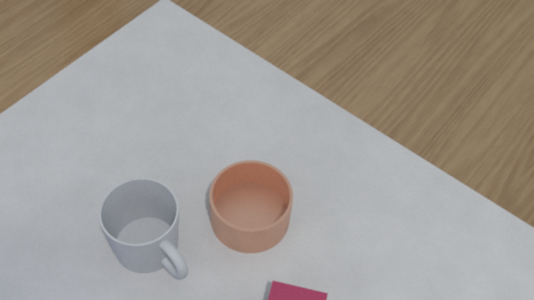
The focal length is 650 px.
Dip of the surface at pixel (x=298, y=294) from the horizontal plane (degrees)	0 deg
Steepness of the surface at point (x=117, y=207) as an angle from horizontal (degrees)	86 deg
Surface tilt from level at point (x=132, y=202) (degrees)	86 deg
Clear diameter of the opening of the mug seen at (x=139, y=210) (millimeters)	68 millimeters
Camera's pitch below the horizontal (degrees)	54 deg
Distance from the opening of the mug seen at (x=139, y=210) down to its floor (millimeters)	64 millimeters
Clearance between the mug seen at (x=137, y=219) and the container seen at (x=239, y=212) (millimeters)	32 millimeters
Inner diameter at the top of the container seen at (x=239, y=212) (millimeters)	75 millimeters
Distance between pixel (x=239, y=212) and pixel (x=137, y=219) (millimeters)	104 millimeters
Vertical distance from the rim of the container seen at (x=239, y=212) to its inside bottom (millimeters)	36 millimeters
